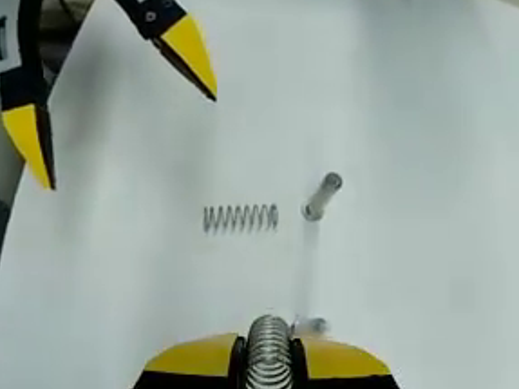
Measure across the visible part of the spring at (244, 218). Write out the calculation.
Actual size ~ 5.4 cm
Edges: (203, 218), (277, 218)
Size in the image = 277 - 203 = 74 px
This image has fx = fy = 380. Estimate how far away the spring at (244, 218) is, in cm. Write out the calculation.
Distance from the camera = focal length * actual size / size in the image = 380 * 5.4 / 74 = 27.7 cm
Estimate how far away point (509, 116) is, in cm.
34.3
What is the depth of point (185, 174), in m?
0.286
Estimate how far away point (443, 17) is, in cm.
39.3
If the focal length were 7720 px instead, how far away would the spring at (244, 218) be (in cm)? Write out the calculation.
Distance from the camera = focal length * actual size / size in the image = 7720 * 5.4 / 74 = 563.4 cm
